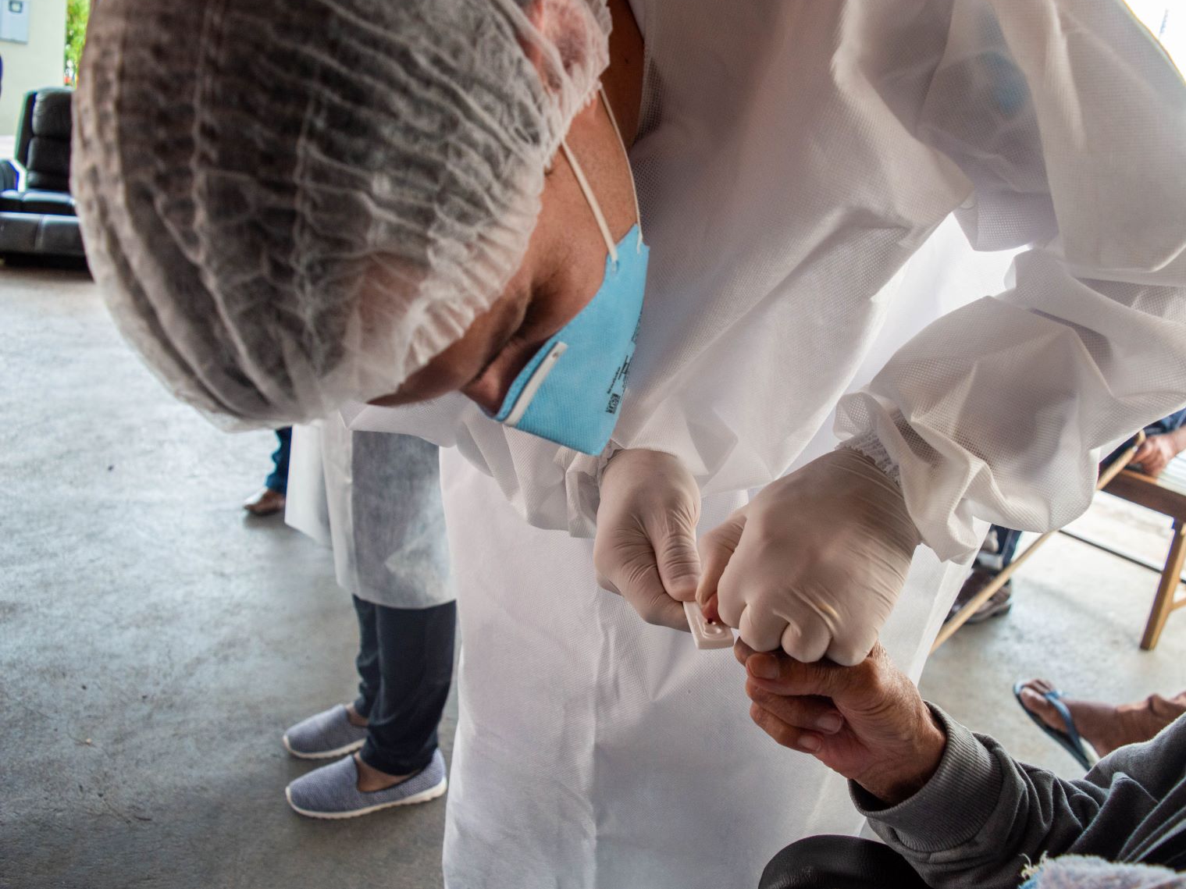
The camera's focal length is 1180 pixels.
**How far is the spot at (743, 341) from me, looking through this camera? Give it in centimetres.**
81.4 centimetres

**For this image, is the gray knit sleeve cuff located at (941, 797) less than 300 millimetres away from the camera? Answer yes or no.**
no

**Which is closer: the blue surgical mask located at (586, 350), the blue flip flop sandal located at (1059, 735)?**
the blue surgical mask

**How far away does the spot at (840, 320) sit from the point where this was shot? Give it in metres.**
0.782 metres

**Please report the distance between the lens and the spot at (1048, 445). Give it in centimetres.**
71.8 centimetres

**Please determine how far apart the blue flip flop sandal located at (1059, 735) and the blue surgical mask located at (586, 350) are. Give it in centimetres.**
112.5 centimetres

